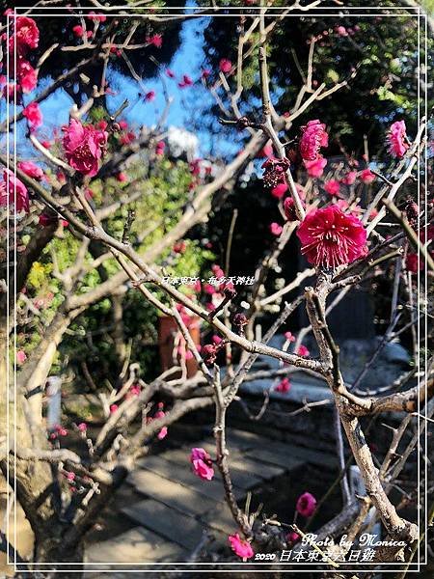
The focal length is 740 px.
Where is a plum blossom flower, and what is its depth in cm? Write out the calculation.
Location: (332, 237)
Edge pixels: (297, 231), (366, 244)
Span in the image = √((366 − 297)² + (244 − 231)²) = 70 px
Actual span ≈ 2.7 cm
Distance = focal length × actual span ÷ span in the image = 740 × 2.7 ÷ 70 = 28.5 cm
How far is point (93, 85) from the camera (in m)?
0.426
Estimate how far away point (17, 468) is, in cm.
40.4
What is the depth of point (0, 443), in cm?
40.3
